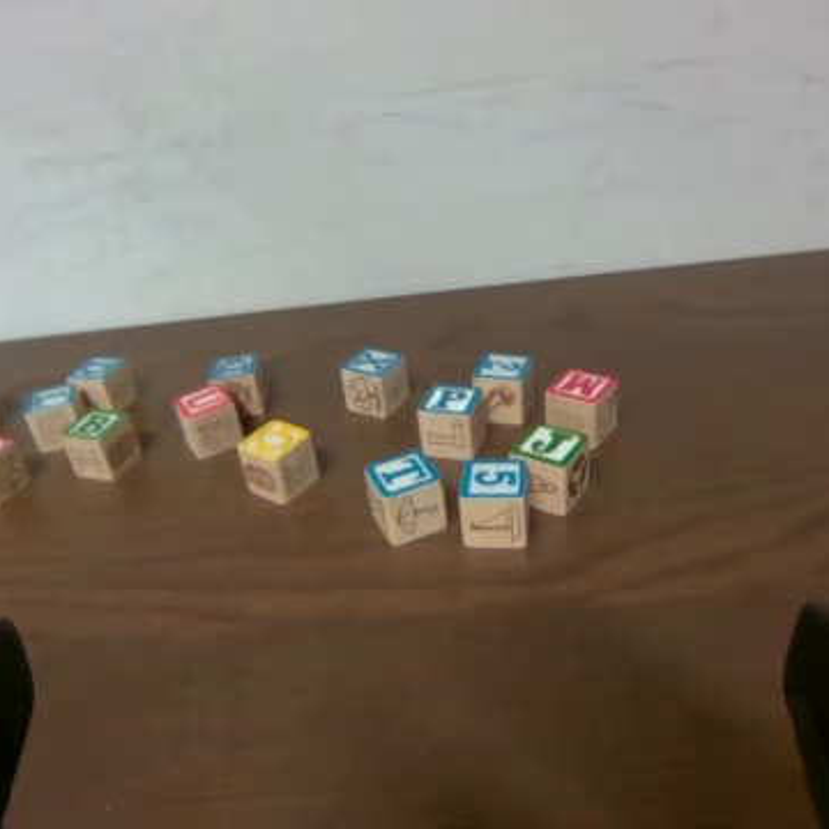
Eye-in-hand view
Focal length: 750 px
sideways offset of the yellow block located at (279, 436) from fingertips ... 63 millimetres left
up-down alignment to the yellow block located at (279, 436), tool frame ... 108 millimetres down
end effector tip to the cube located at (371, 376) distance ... 357 millimetres
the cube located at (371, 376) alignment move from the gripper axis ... 15 millimetres left and 96 millimetres down
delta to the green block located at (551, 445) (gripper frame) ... 75 millimetres right, 95 millimetres down and 253 millimetres forward
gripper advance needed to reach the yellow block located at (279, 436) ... 288 millimetres
